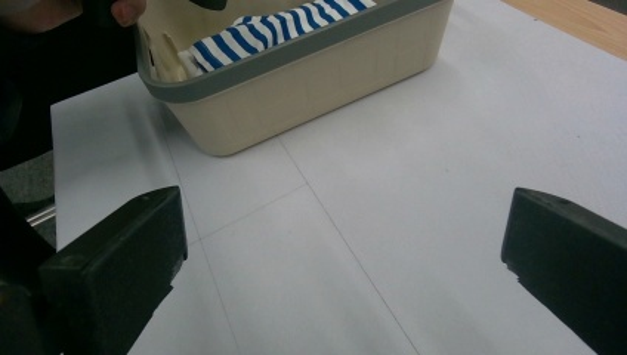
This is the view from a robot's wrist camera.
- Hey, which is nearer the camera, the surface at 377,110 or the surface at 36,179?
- the surface at 377,110
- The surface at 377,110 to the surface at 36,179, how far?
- 148 centimeters
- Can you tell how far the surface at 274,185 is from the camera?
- 26 centimeters
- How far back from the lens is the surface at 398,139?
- 27 centimeters
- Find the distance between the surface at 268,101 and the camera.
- 25 centimeters
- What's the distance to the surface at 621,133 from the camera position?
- 24 centimeters
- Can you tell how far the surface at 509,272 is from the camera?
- 20 centimeters
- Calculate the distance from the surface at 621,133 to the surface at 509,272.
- 15 centimeters
